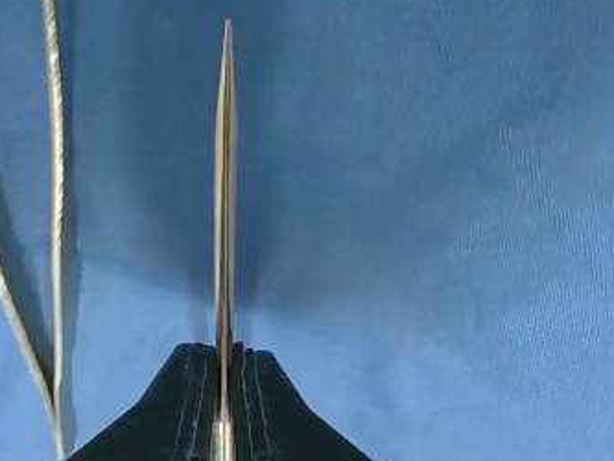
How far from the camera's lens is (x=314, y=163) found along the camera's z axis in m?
0.14

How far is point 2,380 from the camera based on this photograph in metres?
0.17

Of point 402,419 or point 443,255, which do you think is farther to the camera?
point 402,419

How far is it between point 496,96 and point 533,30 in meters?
0.01

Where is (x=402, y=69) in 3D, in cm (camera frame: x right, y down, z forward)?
(1.6, -2.7, 12.5)

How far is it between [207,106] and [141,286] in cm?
4.7

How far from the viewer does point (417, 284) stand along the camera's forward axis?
0.15m

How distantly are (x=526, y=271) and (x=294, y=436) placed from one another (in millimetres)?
79

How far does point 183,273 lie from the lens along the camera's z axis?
152 millimetres

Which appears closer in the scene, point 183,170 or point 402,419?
point 183,170

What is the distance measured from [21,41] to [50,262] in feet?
0.16

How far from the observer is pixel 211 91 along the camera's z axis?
12.6cm

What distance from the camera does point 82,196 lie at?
0.456ft

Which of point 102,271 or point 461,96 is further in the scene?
point 102,271

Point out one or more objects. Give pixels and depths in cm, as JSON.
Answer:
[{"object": "thin steel instrument", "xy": [225, 176], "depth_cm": 13.5}]

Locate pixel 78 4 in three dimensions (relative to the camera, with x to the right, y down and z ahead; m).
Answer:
(-0.037, -0.037, 0.116)

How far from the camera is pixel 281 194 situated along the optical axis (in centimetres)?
14.0

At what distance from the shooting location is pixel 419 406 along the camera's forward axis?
0.592 ft
